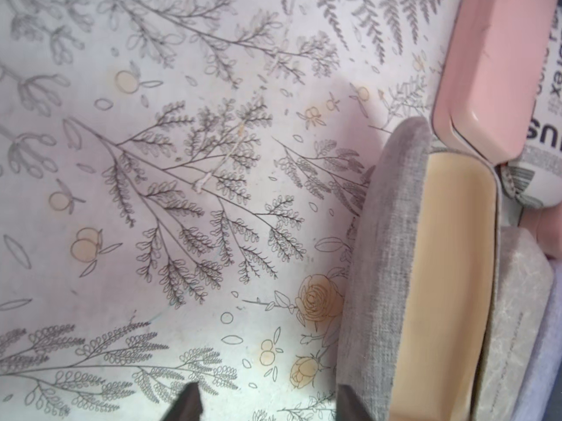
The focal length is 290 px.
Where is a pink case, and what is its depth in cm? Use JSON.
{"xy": [483, 105], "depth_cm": 18.8}
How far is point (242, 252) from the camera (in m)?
0.150
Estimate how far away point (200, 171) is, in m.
0.141
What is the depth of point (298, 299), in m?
0.165
